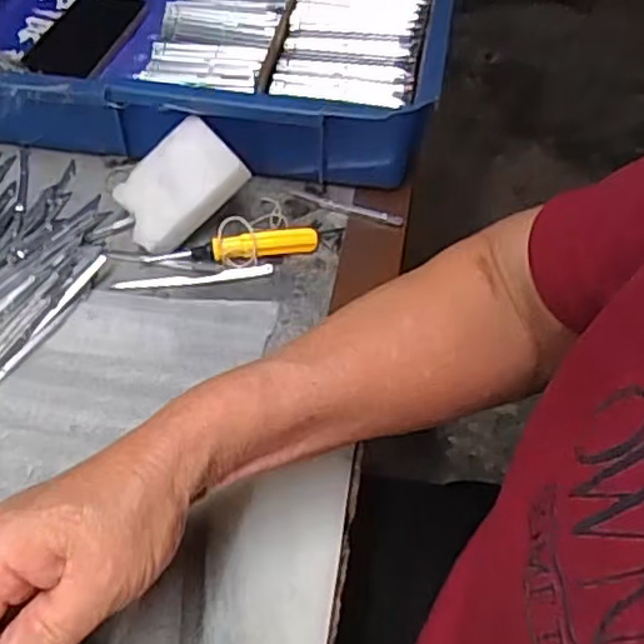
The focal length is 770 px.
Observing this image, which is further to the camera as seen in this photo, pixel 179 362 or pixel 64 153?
pixel 64 153

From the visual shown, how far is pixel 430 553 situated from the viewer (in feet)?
1.764

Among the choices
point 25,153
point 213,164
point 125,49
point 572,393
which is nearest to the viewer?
point 572,393

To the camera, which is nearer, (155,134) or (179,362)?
(179,362)

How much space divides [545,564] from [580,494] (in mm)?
29

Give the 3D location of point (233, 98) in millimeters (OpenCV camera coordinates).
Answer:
(-58, -146, 489)

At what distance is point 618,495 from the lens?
0.267m

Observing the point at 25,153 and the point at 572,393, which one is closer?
the point at 572,393

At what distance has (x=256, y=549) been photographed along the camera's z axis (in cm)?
38.2

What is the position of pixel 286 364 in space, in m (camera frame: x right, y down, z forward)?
(-0.016, 0.017, 0.336)

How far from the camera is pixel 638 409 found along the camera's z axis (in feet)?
0.886

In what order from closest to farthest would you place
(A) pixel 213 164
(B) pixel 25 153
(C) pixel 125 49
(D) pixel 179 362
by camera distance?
(D) pixel 179 362 < (A) pixel 213 164 < (B) pixel 25 153 < (C) pixel 125 49

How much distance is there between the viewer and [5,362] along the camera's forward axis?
1.451 ft

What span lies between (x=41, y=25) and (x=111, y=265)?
1.002 feet

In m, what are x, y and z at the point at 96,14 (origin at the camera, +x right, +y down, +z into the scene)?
(-0.206, -0.282, 0.666)

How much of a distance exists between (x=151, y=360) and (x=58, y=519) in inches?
7.18

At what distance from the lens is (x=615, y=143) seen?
1456 millimetres

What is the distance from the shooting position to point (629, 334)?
278 mm

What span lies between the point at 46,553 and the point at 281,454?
108 millimetres

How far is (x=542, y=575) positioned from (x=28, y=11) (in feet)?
2.120

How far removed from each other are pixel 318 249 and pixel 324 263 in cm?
1.3

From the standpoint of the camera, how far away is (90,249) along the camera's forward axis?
496 mm

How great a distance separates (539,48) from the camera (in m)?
1.586
